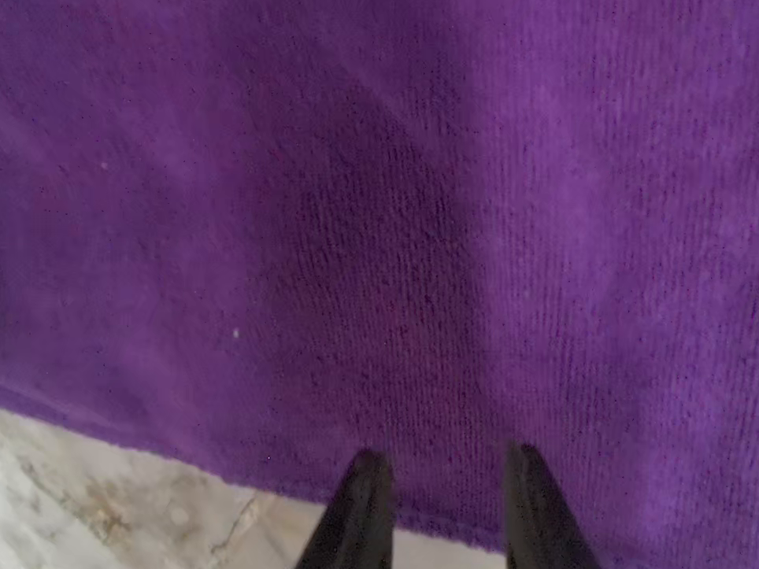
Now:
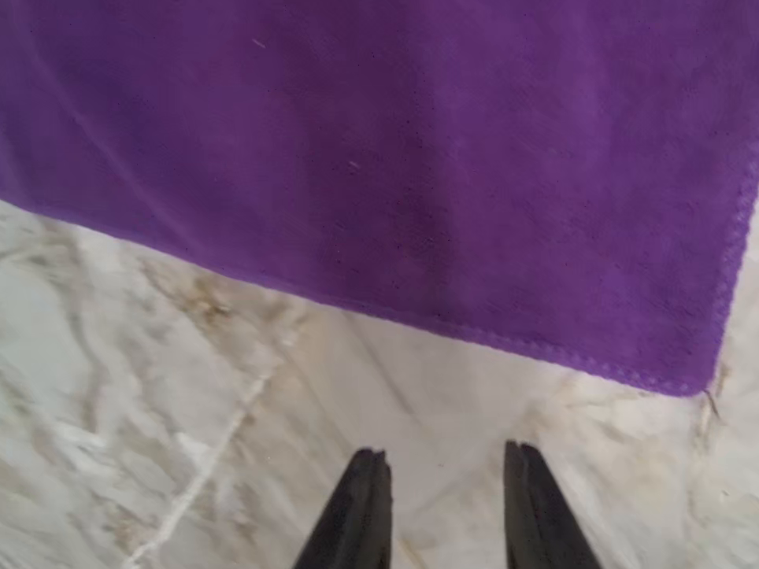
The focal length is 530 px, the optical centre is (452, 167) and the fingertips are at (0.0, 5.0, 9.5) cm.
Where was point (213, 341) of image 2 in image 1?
[115, 551]
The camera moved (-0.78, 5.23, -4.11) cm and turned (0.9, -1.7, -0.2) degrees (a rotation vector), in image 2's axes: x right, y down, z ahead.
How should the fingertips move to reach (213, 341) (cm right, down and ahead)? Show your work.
Same point in image 1: (115, 551)
Lens distortion: small
Without the rotation = (115, 551) rotated by (-0.9, 1.7, 0.2) degrees = (132, 555)
Parallax in y = 555 - 341 = 214 px
Pixels from centre = 555 - 167 = 388 px
Depth = (focal length * move down - pixels from centre * move ahead) / parallax = (530 * 5.23 - 388 * (-4.11)) / 214 = (2771.9 - (-1594.68)) / 214 = 4366.58 / 214 = 20.4 cm
Right of the camera ≈ -9.2 cm
Down from the camera ≈ 6.2 cm
From the fingertips = (right, down, depth) - fingertips = (-9.2, 6.2, 20.4) - (0.0, 5.0, 9.5) = (-9.2, 1.2, 10.9) cm
Between the fingers? no
